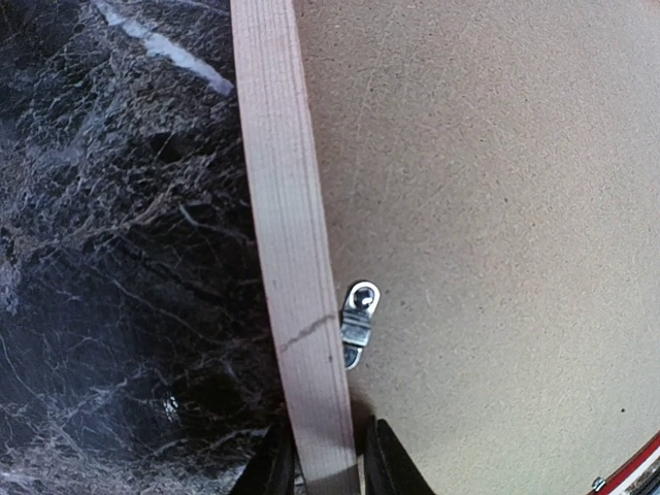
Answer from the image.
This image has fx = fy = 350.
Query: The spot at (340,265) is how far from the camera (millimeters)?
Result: Roughly 94 millimeters.
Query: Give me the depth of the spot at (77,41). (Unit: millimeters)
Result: Around 75 millimeters.
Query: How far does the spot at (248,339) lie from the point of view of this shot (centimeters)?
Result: Depth: 9.5 centimeters.
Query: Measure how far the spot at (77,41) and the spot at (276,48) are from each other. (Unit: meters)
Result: Around 0.062 meters, point to point.
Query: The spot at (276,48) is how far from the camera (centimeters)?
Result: Roughly 8.0 centimeters from the viewpoint.
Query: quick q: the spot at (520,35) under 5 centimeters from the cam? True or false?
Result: false
